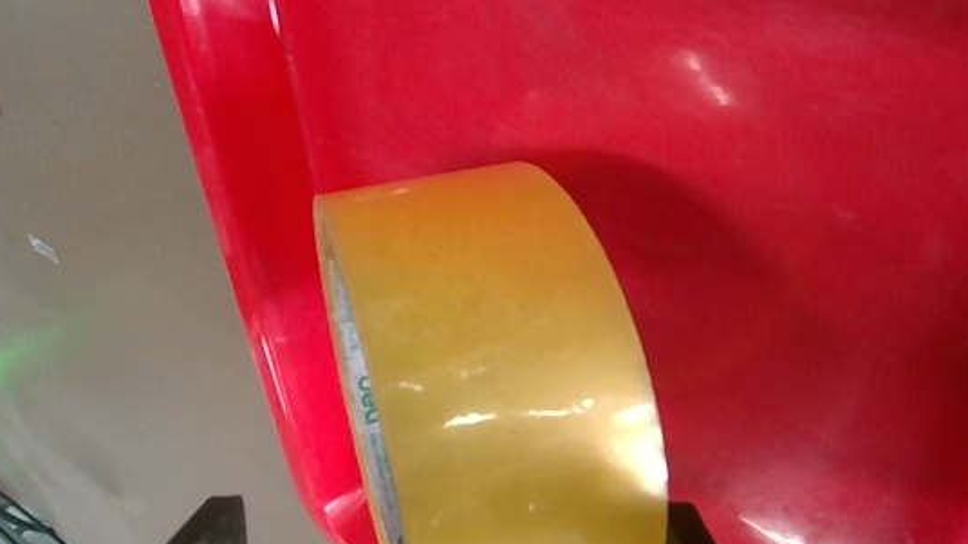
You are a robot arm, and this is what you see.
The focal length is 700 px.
Camera-to-tape range?
[A] 17.1 cm [B] 12.2 cm
B
For the gripper to line up with the tape, what vertical move in the gripper frame is needed?
[A] up: 3.6 cm [B] down: 3.6 cm
A
Does the tape appear on the left or right relative to the tool tip?
[A] left [B] right
B
